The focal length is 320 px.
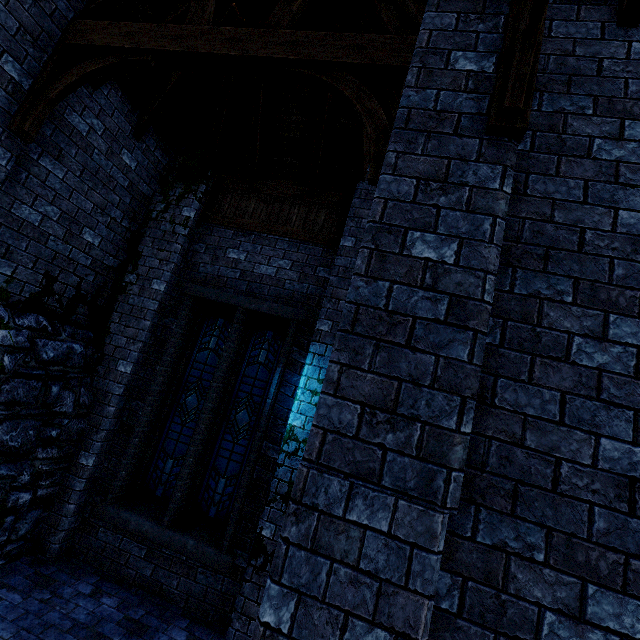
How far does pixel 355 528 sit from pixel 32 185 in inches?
223

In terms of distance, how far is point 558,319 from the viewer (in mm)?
2023

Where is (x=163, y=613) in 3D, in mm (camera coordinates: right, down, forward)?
(-2136, 4006, 4367)

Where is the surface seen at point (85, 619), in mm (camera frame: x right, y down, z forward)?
(-2890, 3691, 3943)

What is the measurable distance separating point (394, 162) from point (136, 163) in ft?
18.3

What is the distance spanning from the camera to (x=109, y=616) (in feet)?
13.4

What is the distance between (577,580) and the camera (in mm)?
1674

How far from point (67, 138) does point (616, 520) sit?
23.0 feet

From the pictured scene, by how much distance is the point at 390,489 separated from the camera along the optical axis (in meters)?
1.65

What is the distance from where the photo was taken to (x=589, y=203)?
219cm

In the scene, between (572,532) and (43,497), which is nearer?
(572,532)

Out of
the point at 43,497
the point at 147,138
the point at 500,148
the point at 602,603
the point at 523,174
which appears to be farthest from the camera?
the point at 147,138

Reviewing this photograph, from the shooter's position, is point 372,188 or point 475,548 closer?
point 475,548

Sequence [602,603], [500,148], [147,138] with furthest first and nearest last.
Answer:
[147,138] > [500,148] > [602,603]

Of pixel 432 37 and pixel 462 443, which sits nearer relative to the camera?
pixel 462 443

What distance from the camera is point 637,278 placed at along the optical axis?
2021mm

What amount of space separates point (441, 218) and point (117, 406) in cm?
562

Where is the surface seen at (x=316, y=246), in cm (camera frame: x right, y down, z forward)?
(-6, -132, 575)

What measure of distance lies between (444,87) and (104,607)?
6.83m

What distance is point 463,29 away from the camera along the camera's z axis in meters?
2.37

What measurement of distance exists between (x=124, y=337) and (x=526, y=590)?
19.5ft

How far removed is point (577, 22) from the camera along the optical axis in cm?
260

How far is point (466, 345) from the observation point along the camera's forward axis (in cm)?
178
